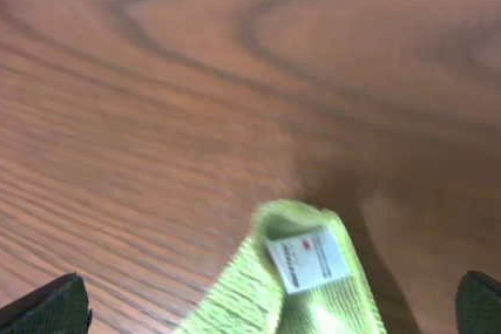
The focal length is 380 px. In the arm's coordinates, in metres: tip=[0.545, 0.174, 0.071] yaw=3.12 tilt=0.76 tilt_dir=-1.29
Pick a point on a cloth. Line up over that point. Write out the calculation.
Cloth: pixel (258, 331)
Spot straight below the gripper: (306, 294)
Offset right in the picture ≈ -0.016 m
Offset up in the picture ≈ -0.012 m
Picture right, in the arm's axes = (cos(yaw), sin(yaw)) = (cos(3.12), sin(3.12)) = (-1.000, 0.022)
Picture up, in the arm's axes = (-sin(yaw), cos(yaw)) = (-0.022, -1.000)
Move = offset right × picture right + offset up × picture up = -0.016 × (-1.000, 0.022) + (-0.012) × (-0.022, -1.000) = (0.016, 0.012) m
Goal = tip + move = (0.545, 0.174) + (0.016, 0.012) = (0.561, 0.186) m
Distance to move = √(0.016² + 0.012²) = 0.02000 m
Lined up before the move (within 0.02 m)? 0.02000 ≥ 0.02, so no
